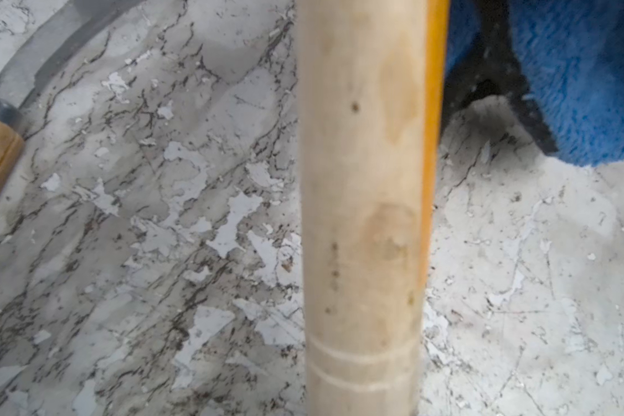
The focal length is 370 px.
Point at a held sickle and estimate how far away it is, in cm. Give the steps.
Pixel: (361, 188)
Edges: (302, 211), (431, 211)
Size in the image = 431 - 302 = 129 px
True size ≈ 1.8 cm
Distance = focal length * true size / size in the image = 370 * 1.8 / 129 = 5.2 cm
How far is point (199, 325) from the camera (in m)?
0.132
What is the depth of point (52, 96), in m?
0.156
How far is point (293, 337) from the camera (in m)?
0.135
